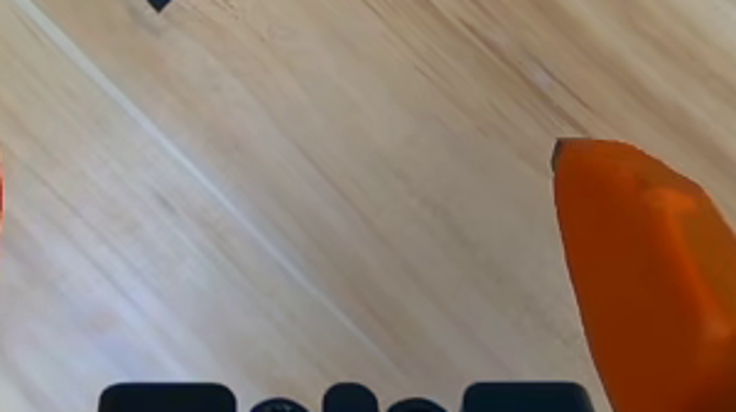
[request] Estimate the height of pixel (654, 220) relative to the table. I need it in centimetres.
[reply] It's 19.8 cm up.
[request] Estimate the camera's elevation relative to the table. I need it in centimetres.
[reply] The camera is at 31.4 cm.
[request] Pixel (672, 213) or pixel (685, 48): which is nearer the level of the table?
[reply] It's pixel (685, 48).
